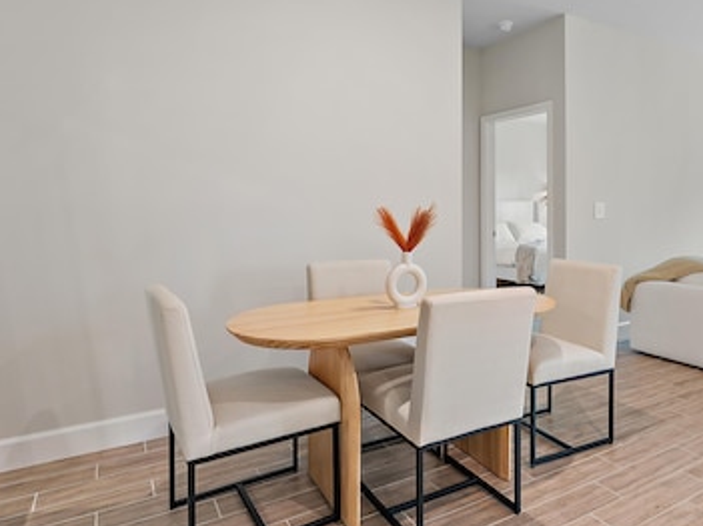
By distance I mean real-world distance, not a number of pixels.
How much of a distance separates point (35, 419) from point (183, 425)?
132 centimetres

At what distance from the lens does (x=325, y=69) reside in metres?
3.18

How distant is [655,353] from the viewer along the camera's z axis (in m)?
3.89

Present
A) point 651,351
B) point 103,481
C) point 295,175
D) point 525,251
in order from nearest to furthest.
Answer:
1. point 103,481
2. point 295,175
3. point 651,351
4. point 525,251

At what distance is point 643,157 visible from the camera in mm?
4536

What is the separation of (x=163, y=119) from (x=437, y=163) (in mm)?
1679

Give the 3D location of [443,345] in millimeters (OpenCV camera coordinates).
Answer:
(311, 262, 1799)

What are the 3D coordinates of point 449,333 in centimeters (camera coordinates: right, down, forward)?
(33, 22, 179)

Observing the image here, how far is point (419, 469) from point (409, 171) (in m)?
2.07

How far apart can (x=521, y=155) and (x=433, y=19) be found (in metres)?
5.09

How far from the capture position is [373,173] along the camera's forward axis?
11.1ft

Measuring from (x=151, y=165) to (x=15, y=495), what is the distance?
150 centimetres

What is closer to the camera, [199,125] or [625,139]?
[199,125]

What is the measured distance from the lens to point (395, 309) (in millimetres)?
2356

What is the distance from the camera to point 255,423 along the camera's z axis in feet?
6.46

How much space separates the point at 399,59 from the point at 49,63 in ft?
6.14

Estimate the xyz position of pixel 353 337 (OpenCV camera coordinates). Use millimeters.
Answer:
(21, 245, 1934)

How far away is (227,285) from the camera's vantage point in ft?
10.1

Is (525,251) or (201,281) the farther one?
(525,251)

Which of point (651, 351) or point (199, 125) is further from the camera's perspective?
point (651, 351)

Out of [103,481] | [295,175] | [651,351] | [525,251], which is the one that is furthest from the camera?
[525,251]

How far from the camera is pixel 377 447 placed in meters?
2.75

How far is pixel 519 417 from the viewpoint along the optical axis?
6.62 ft
